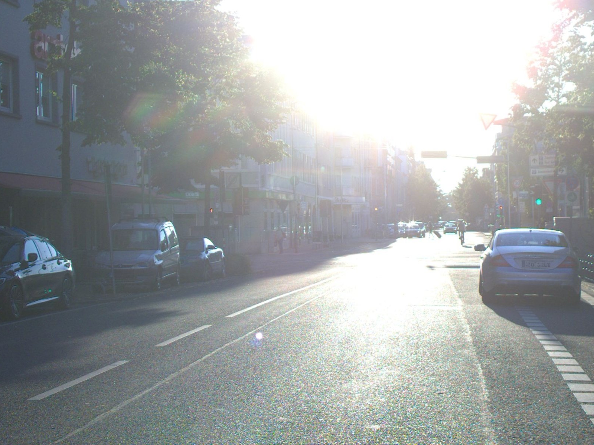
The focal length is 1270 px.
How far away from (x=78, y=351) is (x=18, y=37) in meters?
19.0

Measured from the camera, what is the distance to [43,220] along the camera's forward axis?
35920 mm

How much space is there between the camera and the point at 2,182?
1256 inches

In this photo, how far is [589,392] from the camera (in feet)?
40.4

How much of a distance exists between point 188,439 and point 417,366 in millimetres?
5377

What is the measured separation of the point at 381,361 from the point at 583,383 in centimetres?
264

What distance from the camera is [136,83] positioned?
90.8 ft

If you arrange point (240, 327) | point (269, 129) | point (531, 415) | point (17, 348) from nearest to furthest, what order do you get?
point (531, 415)
point (17, 348)
point (240, 327)
point (269, 129)

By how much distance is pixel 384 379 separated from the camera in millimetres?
13157

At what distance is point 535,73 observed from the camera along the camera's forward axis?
46438 mm

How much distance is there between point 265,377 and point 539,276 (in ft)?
35.7

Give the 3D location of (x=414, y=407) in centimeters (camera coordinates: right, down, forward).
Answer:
(103, 162, 1120)

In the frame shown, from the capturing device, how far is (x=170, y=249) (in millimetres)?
31887

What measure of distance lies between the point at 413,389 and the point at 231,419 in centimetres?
261

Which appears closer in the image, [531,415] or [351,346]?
[531,415]

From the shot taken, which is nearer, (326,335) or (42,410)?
(42,410)

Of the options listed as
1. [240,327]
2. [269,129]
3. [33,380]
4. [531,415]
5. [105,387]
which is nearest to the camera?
[531,415]

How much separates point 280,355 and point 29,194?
56.2ft

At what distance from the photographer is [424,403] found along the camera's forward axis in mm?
11474

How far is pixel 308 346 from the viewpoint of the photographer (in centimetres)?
1671

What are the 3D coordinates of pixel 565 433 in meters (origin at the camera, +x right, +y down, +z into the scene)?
(2.10, 1.64, 9.94)

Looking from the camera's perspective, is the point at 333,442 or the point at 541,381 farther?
the point at 541,381

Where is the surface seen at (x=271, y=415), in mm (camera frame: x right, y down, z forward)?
(-216, 1625, 10793)
